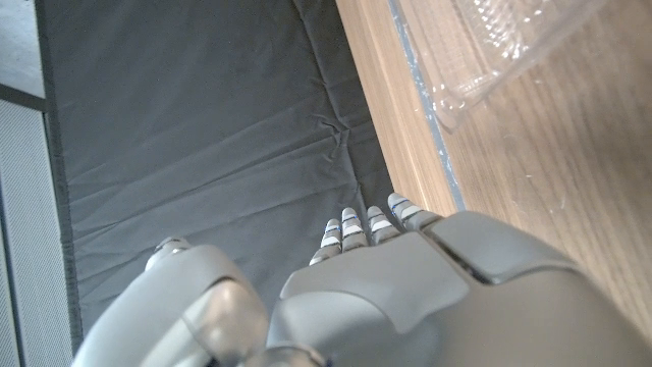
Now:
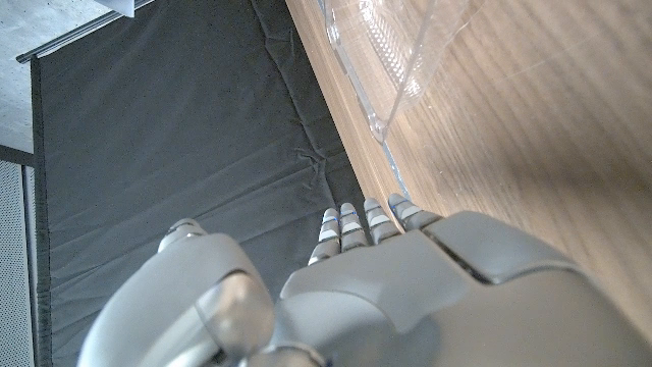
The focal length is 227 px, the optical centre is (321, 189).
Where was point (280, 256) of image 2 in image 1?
[295, 230]
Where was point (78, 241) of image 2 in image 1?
[96, 196]
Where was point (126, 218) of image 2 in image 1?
[141, 177]
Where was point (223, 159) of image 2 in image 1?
[238, 121]
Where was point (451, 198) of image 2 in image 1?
[537, 212]
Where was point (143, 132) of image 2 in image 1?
[154, 85]
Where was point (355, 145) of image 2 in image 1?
[387, 116]
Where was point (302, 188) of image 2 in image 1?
[321, 159]
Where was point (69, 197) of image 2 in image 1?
[85, 150]
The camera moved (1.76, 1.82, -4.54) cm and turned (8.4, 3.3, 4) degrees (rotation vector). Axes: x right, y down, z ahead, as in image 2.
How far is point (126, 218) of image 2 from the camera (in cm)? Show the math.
Match in image 1: (141, 177)
Lens distortion: small
Corrected for the turn = (141, 177) rotated by (-8.4, -3.3, -4) degrees = (118, 224)
Shift in x = 118 − 126 = -8 px, too small to triangulate
Estimated depth ≈ 60.2 cm
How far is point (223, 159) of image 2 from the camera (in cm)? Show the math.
Match in image 1: (238, 121)
Lens distortion: small
Corrected for the turn = (238, 121) rotated by (-8.4, -3.3, -4) degrees = (222, 161)
Shift in y = 161 − 159 = 2 px, too small to triangulate
Estimated depth ≈ 61.2 cm
